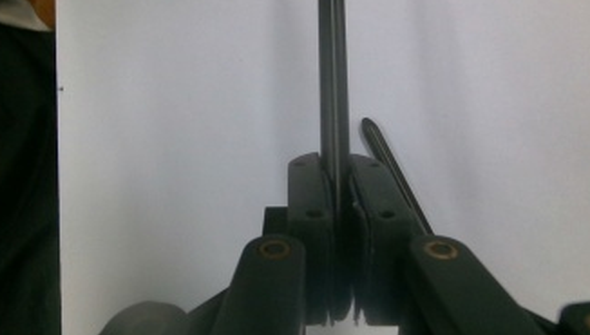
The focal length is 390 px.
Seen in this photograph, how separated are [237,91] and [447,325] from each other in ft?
0.490

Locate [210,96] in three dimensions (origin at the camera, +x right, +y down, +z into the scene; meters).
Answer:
(-0.040, -0.033, 0.185)

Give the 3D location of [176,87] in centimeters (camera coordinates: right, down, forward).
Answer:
(-5.6, -3.8, 18.7)

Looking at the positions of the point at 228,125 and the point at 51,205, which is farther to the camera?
the point at 51,205

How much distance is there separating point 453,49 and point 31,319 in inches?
10.62

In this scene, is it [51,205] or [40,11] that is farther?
[40,11]

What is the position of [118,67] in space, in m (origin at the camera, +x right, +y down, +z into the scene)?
(-0.086, -0.049, 0.192)

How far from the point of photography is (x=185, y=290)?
0.167 m

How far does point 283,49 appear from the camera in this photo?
0.187m

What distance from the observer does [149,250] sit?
17.2cm

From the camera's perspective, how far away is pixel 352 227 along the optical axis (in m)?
0.086

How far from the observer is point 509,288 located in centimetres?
15.6

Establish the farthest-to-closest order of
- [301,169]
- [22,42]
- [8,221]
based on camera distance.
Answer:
1. [22,42]
2. [8,221]
3. [301,169]

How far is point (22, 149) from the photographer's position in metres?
0.249

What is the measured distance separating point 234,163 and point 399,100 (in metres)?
0.079

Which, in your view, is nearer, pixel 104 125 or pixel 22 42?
pixel 104 125

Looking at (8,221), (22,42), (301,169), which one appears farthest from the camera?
(22,42)

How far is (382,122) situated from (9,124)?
0.234m

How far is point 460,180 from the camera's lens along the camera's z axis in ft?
0.547

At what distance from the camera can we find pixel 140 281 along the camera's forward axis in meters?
0.170

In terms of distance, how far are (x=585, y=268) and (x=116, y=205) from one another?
0.199 meters

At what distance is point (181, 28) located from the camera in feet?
0.635

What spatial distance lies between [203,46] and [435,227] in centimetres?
13.6
